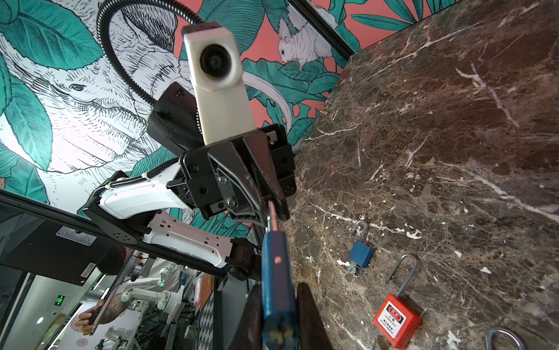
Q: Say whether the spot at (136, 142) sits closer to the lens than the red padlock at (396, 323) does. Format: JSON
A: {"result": false}
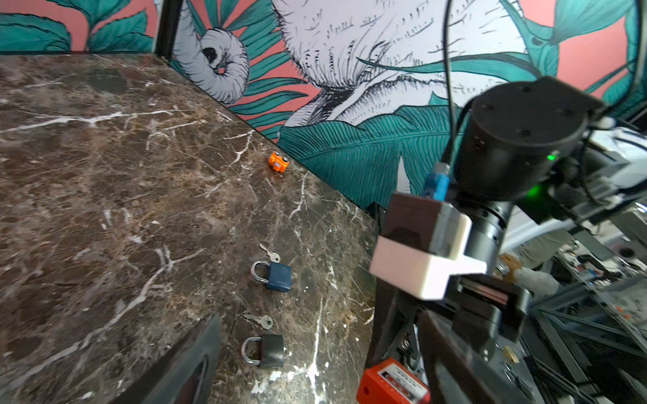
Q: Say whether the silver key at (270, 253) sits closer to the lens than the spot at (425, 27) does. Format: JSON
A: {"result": true}
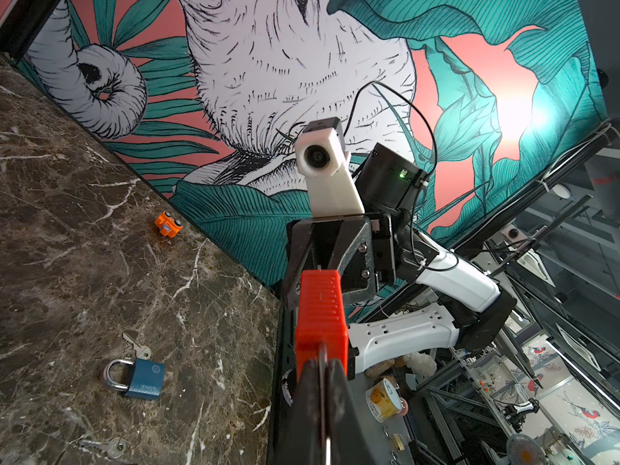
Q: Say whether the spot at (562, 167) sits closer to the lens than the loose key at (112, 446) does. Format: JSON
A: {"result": false}
